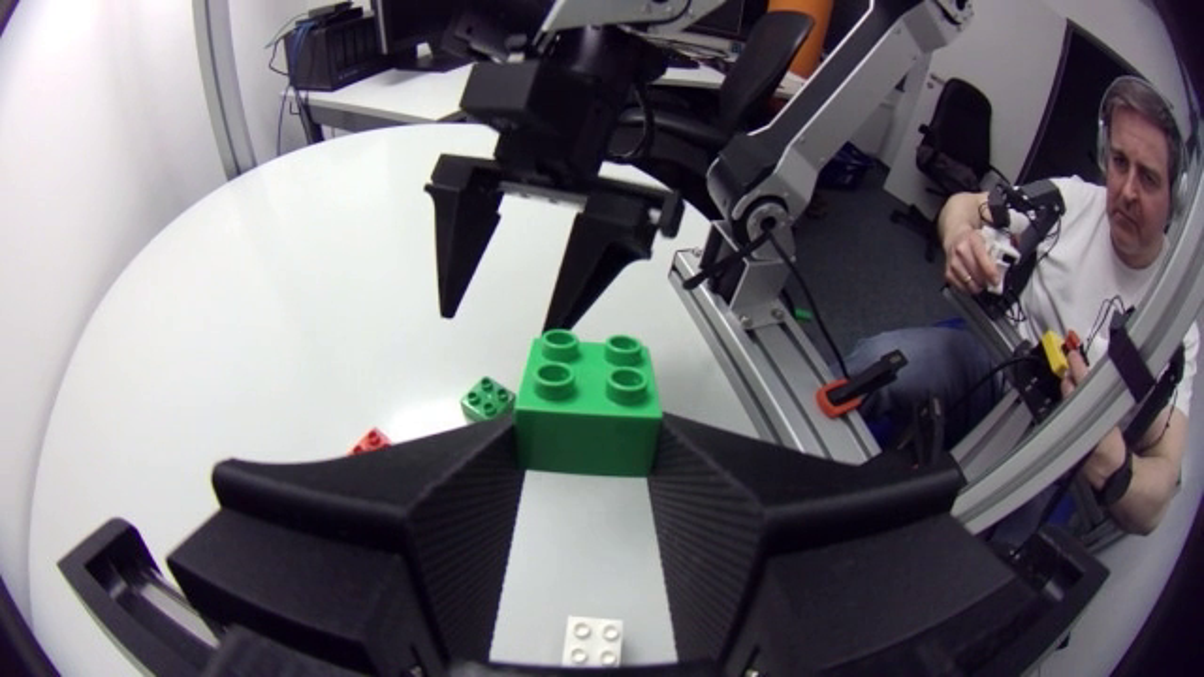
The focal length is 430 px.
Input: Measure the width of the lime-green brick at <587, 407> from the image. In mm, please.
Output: 33 mm
